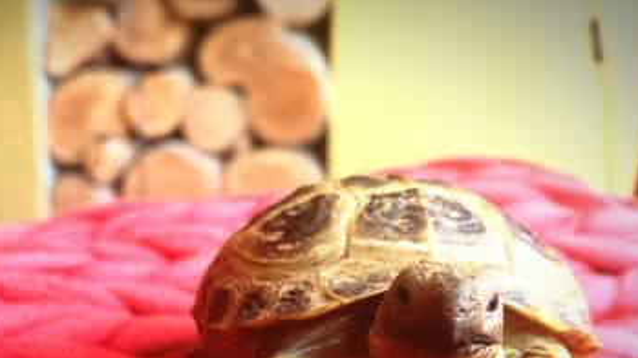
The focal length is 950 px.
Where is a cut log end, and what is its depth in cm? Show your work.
Position in the image: (271, 77)
Opposite edges: (222, 26), (322, 130)
Span in pixels = √((322 − 222)² + (130 − 26)²) = 144 px
Actual span ≈ 11.3 cm
Depth = focal length × actual span / span in pixels = 950 × 11.3 / 144 = 74.5 cm
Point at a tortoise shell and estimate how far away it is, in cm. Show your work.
Position in the image: (370, 256)
Opposite edges: (216, 256), (560, 260)
Span in pixels = √((560 − 216)² + (260 − 256)²) = 344 px
Actual span ≈ 10.1 cm
Depth = focal length × actual span / span in pixels = 950 × 10.1 / 344 = 27.9 cm
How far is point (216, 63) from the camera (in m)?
0.759
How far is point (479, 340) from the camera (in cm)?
23.7
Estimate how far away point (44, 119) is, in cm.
79.6
